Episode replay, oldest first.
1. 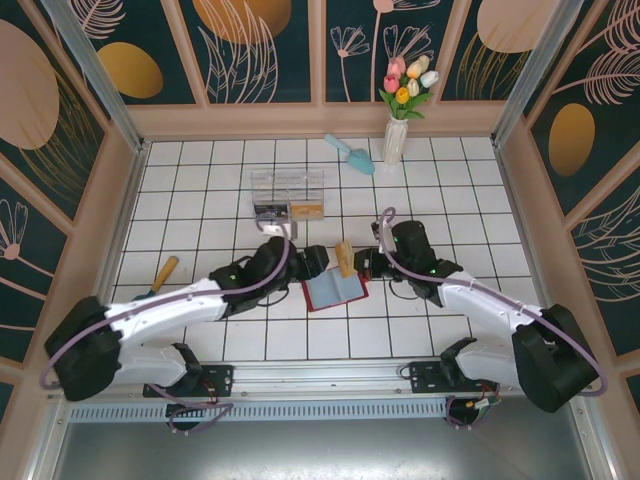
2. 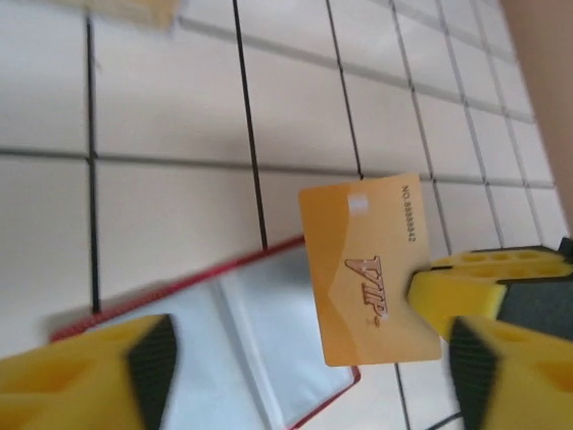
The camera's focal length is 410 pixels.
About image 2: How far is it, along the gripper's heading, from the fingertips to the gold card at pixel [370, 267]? Estimated 7.6 centimetres.
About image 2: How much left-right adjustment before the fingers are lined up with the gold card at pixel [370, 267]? 2.6 centimetres right, approximately.
